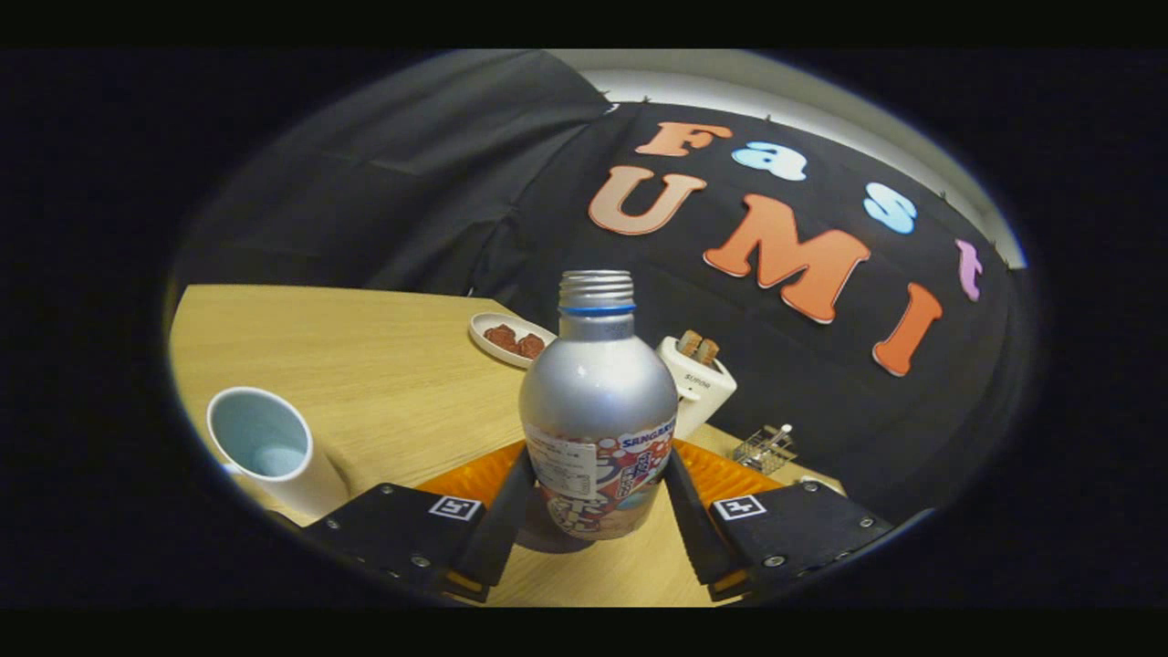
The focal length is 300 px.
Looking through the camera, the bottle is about 10 centimeters away.
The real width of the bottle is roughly 6 centimeters.
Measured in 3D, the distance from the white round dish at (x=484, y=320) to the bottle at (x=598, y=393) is 51 centimeters.
